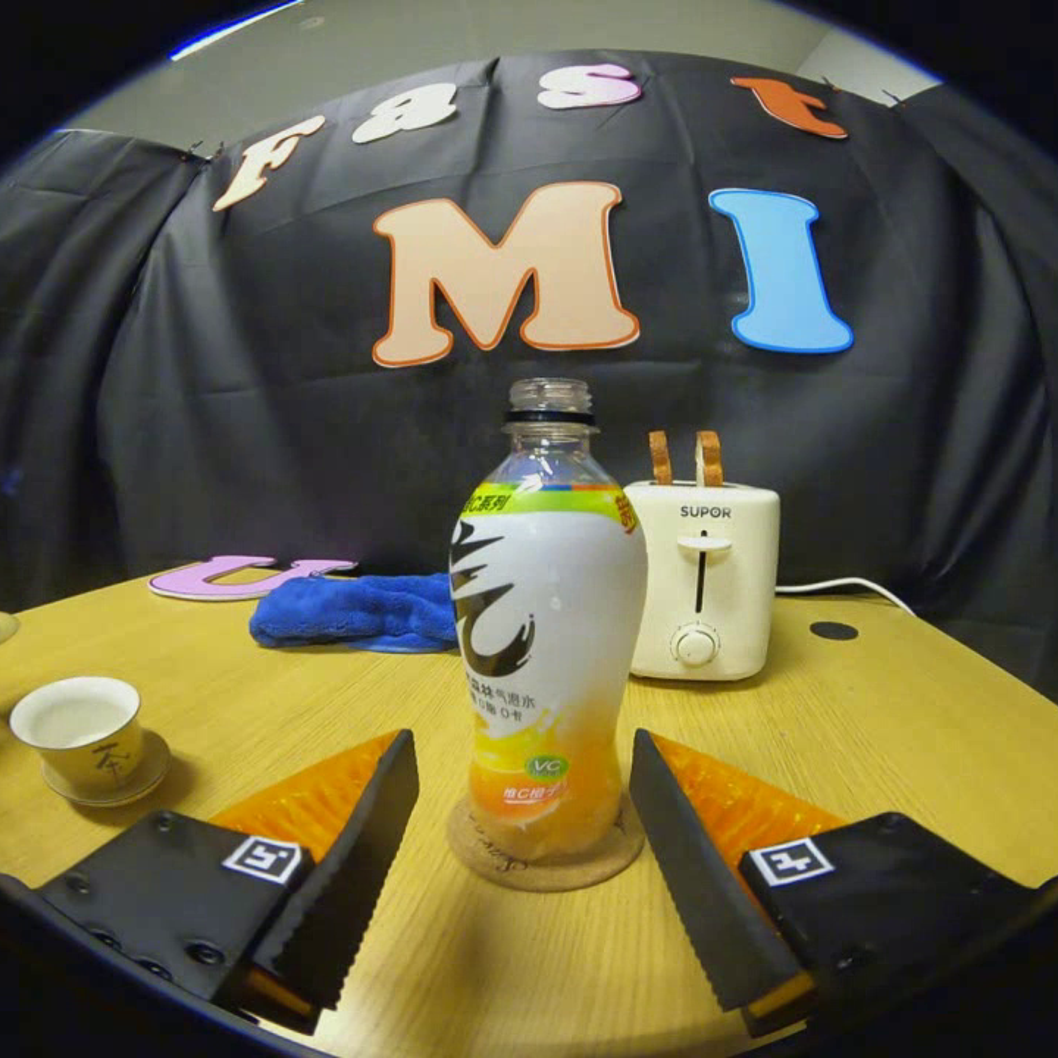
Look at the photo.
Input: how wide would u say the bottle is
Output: about 5.5 cm
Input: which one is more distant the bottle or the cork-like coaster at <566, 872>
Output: the cork-like coaster
